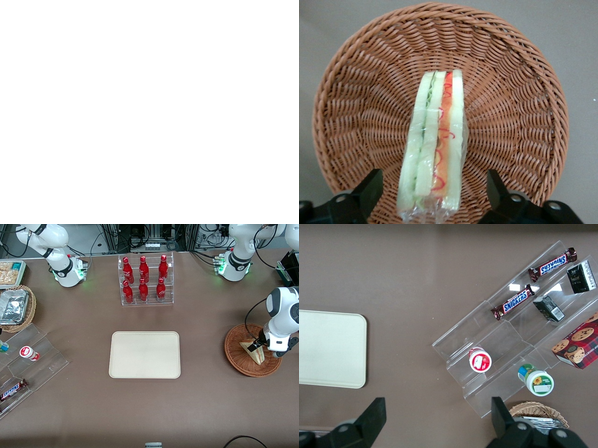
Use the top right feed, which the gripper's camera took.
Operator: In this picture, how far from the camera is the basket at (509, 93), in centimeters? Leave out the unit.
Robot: 23.2
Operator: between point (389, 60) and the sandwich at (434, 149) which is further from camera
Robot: point (389, 60)
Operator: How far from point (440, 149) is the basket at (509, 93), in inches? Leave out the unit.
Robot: 5.1
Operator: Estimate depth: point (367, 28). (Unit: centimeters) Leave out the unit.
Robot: 18.9
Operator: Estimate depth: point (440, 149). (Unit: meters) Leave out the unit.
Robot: 0.153
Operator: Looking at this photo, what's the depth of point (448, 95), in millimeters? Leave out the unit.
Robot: 182
